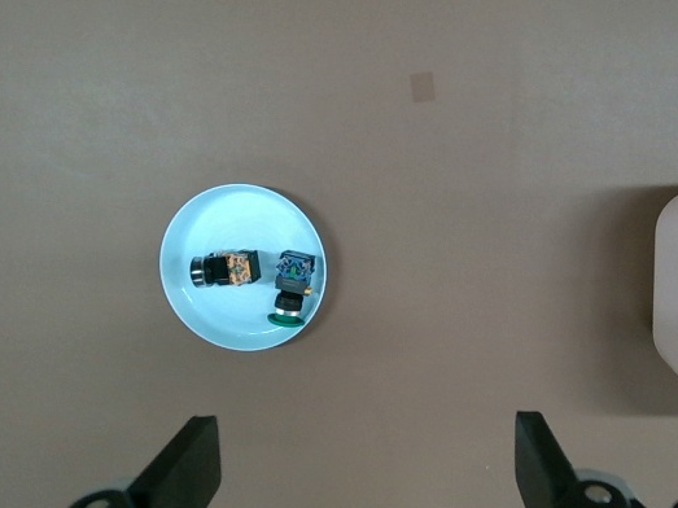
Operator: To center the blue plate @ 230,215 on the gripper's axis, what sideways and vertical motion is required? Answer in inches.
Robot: left 7.1 in, up 1.9 in
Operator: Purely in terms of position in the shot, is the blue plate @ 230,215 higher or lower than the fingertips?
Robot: higher
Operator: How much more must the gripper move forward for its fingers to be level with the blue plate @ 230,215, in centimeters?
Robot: 39.6 cm
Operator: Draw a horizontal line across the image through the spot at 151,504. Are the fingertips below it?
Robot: no
